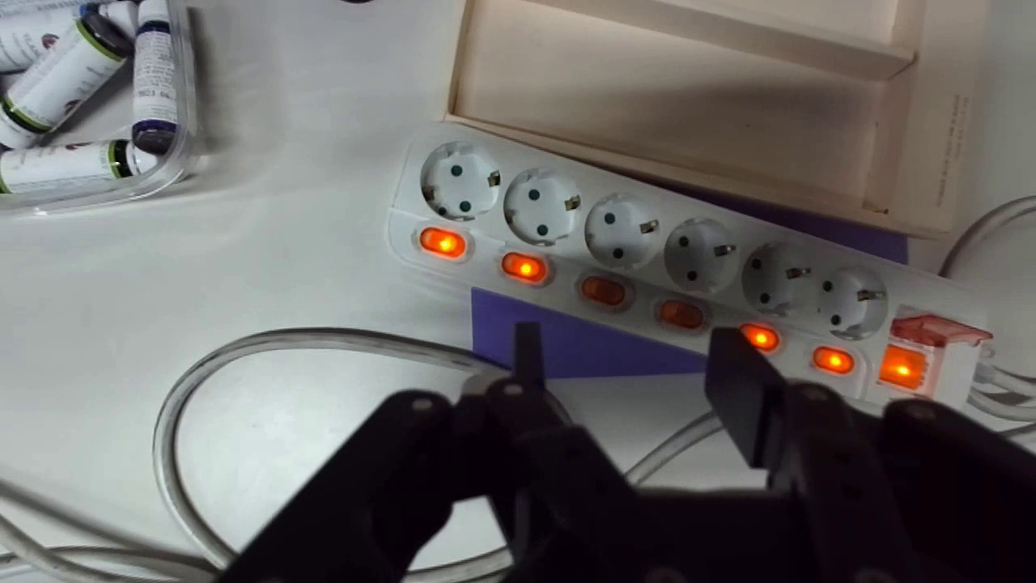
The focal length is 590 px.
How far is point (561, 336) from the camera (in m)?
0.33
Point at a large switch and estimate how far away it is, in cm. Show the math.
Pixel: (903, 367)
Edge pixels: (882, 362), (925, 373)
Size in the image = sqrt((925 - 882)^2 + (373 - 362)^2) = 44 px
Real size ≈ 2.3 cm
Distance = focal length * real size / size in the image = 590 * 2.3 / 44 = 30.8 cm
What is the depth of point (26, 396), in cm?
30.9
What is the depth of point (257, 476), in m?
0.32
